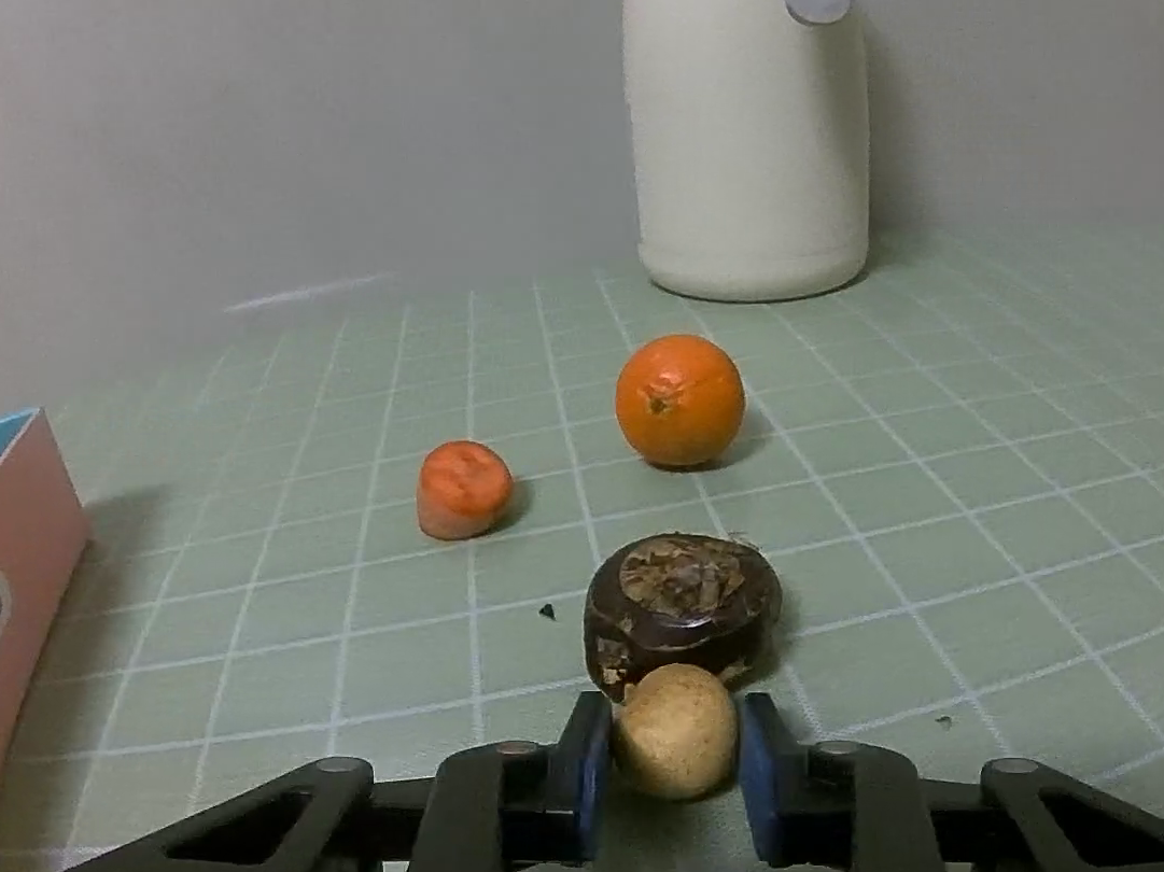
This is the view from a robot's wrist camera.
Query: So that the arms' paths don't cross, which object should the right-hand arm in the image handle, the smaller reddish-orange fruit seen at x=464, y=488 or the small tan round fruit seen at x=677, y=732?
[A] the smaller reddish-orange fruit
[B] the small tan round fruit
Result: B
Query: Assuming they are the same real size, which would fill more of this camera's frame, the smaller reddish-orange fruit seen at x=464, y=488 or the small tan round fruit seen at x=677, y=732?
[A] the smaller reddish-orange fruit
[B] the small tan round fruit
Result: B
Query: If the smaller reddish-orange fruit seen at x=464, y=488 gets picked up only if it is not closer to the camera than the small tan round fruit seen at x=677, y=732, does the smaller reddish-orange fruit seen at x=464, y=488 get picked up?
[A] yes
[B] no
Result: A
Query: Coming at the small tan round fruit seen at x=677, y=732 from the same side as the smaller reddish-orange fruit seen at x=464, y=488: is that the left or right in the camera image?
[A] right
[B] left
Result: B
